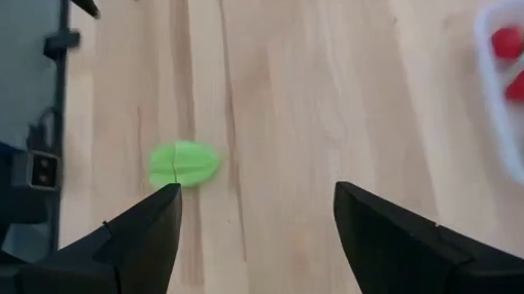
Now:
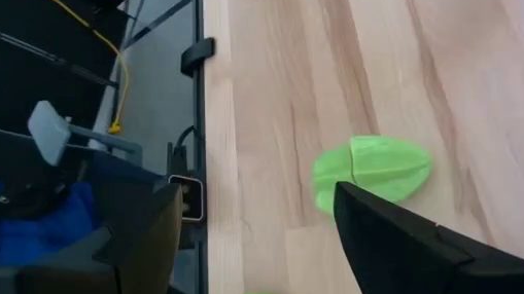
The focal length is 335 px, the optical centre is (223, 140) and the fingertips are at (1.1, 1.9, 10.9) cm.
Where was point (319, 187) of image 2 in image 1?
[152, 170]
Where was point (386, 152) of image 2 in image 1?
[195, 153]
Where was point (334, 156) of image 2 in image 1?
[164, 151]
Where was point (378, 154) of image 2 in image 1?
[190, 154]
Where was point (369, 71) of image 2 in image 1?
[195, 95]
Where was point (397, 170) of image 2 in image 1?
[199, 166]
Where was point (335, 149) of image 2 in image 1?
[166, 146]
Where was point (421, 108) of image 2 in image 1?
[220, 127]
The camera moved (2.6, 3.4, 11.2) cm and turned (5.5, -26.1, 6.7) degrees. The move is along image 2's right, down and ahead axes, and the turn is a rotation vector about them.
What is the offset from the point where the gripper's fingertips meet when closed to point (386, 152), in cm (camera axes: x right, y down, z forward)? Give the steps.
In image 1: (195, 153)
Lens distortion: small
With the camera's turn undone = (195, 153) rotated by (-5.5, 26.1, -6.7) degrees = (358, 182)
Shift in y = 182 − 152 = 30 px
Pixels from centre = 182 − 140 = 42 px
Depth = (focal length × move down − pixels from centre × move ahead) ÷ shift = (335 × 3.4 − 42 × 11.2) ÷ 30 = (1139 − 470.4) ÷ 30 = 668.6 ÷ 30 = 22.3 cm
Right of the camera = (x − centre x) × depth ÷ focal length = (386 − 223) × 22.3 ÷ 335 = 10.9 cm
Down from the camera = (y − centre y) × depth ÷ focal length = (152 − 140) × 22.3 ÷ 335 = 0.8 cm
From the fingertips = (right, down, depth) − fingertips = (10.9, 0.8, 22.3) − (1.1, 1.9, 10.9) = (9.8, -1.1, 11.4) cm
Is that point where the fingertips would close? no
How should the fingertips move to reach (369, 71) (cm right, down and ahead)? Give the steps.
In image 1: (195, 95)
Lens distortion: small
With the camera's turn undone = (195, 95) rotated by (-5.5, 26.1, -6.7) degrees = (349, 120)
Shift in y = 120 − 71 = 49 px
Pixels from centre = 120 − 140 = -20 px
Depth = (focal length × move down − pixels from centre × move ahead) ÷ shift = (335 × 3.4 − (-20) × 11.2) ÷ 49 = (1139 − (-224)) ÷ 49 = 1363 ÷ 49 = 27.8 cm
Right of the camera = (x − centre x) × depth ÷ focal length = (369 − 223) × 27.8 ÷ 335 = 12.1 cm
Down from the camera = (y − centre y) × depth ÷ focal length = (71 − 140) × 27.8 ÷ 335 = -5.7 cm
From the fingertips = (right, down, depth) − fingertips = (12.1, -5.7, 27.8) − (1.1, 1.9, 10.9) = (11.0, -7.6, 16.9) cm
Is that point where the fingertips would close? no
